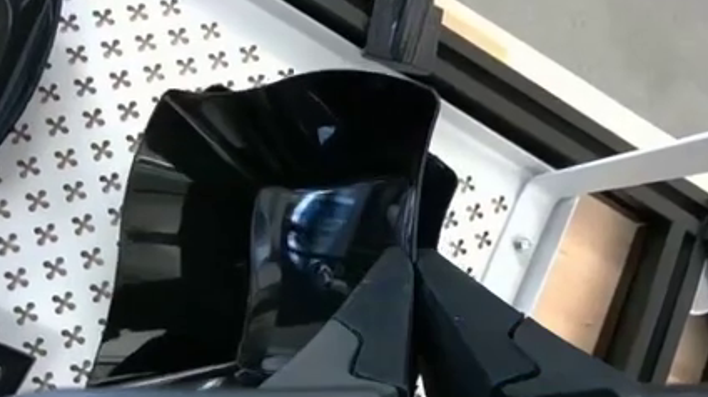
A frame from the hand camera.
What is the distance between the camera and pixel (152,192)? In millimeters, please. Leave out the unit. 152
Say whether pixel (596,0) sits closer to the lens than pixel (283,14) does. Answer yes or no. no
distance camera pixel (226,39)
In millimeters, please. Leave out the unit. 196
